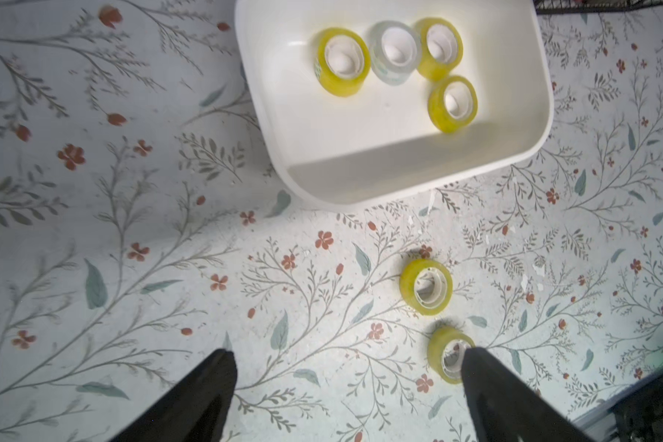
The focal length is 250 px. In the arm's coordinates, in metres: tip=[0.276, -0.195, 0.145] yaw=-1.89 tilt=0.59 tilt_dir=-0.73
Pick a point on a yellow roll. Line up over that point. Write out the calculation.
Yellow roll: pixel (342, 64)
Where the gripper would land: (308, 290)
Gap right in the image ≈ 0.030 m
Gap up in the image ≈ 0.196 m
Image right, in the arm's axes = (cos(yaw), sin(yaw)) = (cos(-1.89), sin(-1.89)) = (-0.314, -0.949)
Image up, in the arm's axes = (-sin(yaw), cos(yaw)) = (0.949, -0.314)
Move = gap right · image right + gap up · image up = 0.030 · (-0.314, -0.949) + 0.196 · (0.949, -0.314) = (0.177, -0.090) m
Goal = tip + move = (0.276, -0.195) + (0.177, -0.090) = (0.453, -0.285) m
Length of the move = √(0.177² + (-0.090)²) = 0.199 m
Lined up before the move (within 0.02 m)? 0.199 ≥ 0.02, so no
